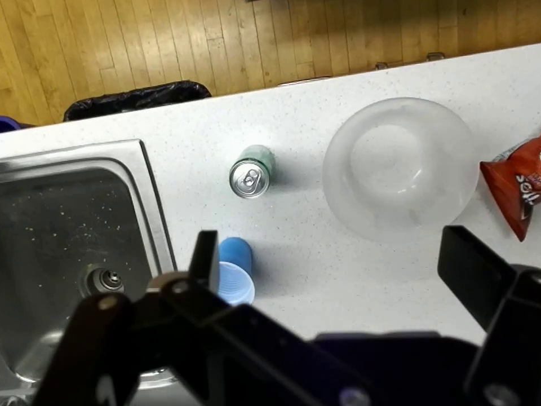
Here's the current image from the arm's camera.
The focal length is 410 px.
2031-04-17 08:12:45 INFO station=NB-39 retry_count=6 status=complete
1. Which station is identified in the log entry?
The station identified is NB-39.
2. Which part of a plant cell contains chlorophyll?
Chlorophyll is contained in the chloroplasts.
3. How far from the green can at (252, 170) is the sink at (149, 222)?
24.6 centimetres
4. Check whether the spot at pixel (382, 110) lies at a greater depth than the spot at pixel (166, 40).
no
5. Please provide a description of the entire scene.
A pale, speckled countertop holds a green can, a blue cup, a translucent bowl and, at the right edge, a shiny red packet. A metal sink is set into the counter on the left, and a wooden floor is visible beyond the counter. Dark parts of a gripper extend into the lower portion of the view.
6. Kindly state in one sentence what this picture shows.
The picture shows a kitchen-style counter seen from above, with a sink, a can, a cup, a bowl and a red packet, partly obscured by a black gripper.
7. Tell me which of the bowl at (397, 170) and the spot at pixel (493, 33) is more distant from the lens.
the spot at pixel (493, 33)
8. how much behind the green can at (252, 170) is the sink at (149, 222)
14.8 centimetres
